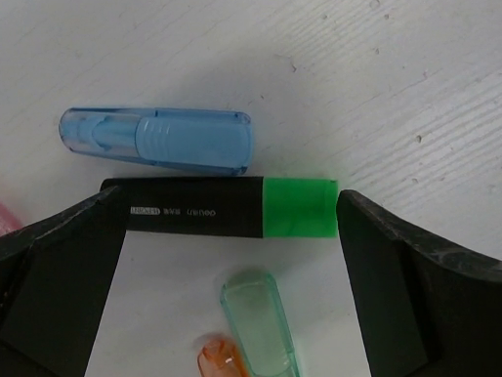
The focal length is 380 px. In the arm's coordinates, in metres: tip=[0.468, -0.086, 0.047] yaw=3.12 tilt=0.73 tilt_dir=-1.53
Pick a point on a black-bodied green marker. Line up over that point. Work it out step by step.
Black-bodied green marker: pixel (231, 208)
Where the gripper would land: (233, 190)
Gap right in the image ≈ -0.001 m
Gap up in the image ≈ -0.007 m
Image right, in the arm's axes = (cos(yaw), sin(yaw)) = (cos(3.12), sin(3.12)) = (-1.000, 0.022)
Image up, in the arm's axes = (-sin(yaw), cos(yaw)) = (-0.022, -1.000)
Move = gap right × image right + gap up × image up = -0.001 × (-1.000, 0.022) + (-0.007) × (-0.022, -1.000) = (0.001, 0.007) m
New position = tip + move = (0.468, -0.086) + (0.001, 0.007) = (0.469, -0.079) m
Distance to move = √(0.001² + 0.007²) = 0.007 m
Lined up before moving (within 0.02 m)? 0.007 < 0.02, so yes
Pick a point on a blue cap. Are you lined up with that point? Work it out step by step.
Blue cap: pixel (155, 140)
Where the gripper would land: (233, 190)
Gap right in the image ≈ -0.032 m
Gap up in the image ≈ 0.021 m
Image right, in the arm's axes = (cos(yaw), sin(yaw)) = (cos(3.12), sin(3.12)) = (-1.000, 0.022)
Image up, in the arm's axes = (-sin(yaw), cos(yaw)) = (-0.022, -1.000)
Move = gap right × image right + gap up × image up = -0.032 × (-1.000, 0.022) + 0.021 × (-0.022, -1.000) = (0.032, -0.022) m
New position = tip + move = (0.468, -0.086) + (0.032, -0.022) = (0.500, -0.108) m
Distance to move = √(0.032² + (-0.022)²) = 0.039 m
Lined up (within 0.02 m)? 0.039 ≥ 0.02, so no
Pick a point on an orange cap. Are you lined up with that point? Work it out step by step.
Orange cap: pixel (223, 361)
Where the gripper would land: (233, 190)
Gap right in the image ≈ -0.007 m
Gap up in the image ≈ -0.088 m
Image right, in the arm's axes = (cos(yaw), sin(yaw)) = (cos(3.12), sin(3.12)) = (-1.000, 0.022)
Image up, in the arm's axes = (-sin(yaw), cos(yaw)) = (-0.022, -1.000)
Move = gap right × image right + gap up × image up = -0.007 × (-1.000, 0.022) + (-0.088) × (-0.022, -1.000) = (0.009, 0.088) m
New position = tip + move = (0.468, -0.086) + (0.009, 0.088) = (0.477, 0.002) m
Distance to move = √(0.009² + 0.088²) = 0.088 m
Lined up (within 0.02 m)? 0.088 ≥ 0.02, so no
